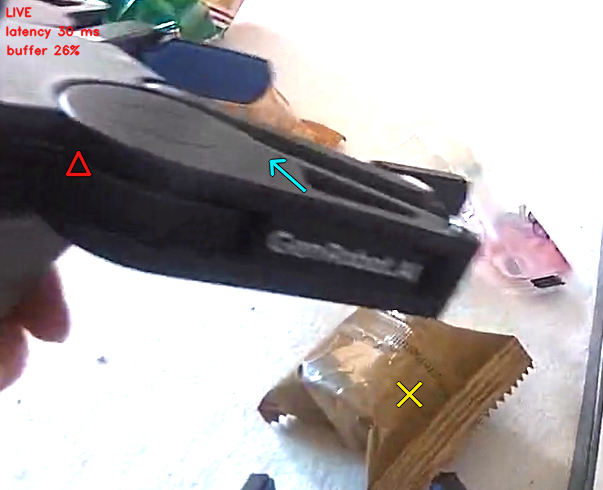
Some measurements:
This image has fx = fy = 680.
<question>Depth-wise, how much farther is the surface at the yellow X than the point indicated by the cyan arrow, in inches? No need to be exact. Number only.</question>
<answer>1</answer>
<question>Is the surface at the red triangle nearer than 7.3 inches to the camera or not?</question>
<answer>yes</answer>
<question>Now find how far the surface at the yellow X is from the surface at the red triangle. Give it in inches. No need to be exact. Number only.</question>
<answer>4</answer>
